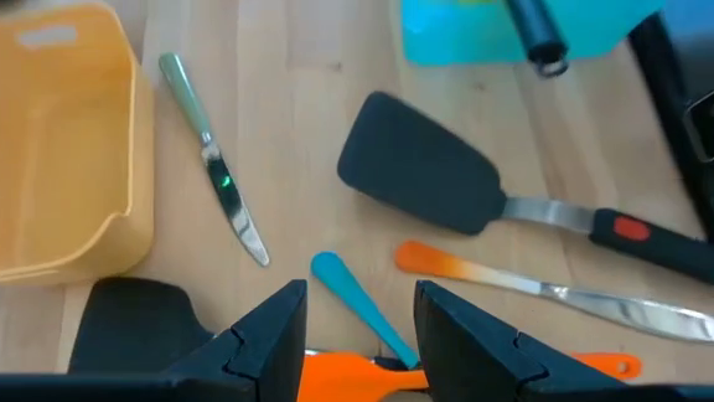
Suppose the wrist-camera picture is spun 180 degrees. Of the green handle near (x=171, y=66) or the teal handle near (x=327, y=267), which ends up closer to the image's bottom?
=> The green handle.
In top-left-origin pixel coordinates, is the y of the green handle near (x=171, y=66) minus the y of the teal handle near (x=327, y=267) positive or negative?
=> Negative.
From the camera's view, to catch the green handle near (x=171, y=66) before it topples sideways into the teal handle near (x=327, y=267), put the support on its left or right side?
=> Right.
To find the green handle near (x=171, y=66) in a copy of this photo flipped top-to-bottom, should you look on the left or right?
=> Left.
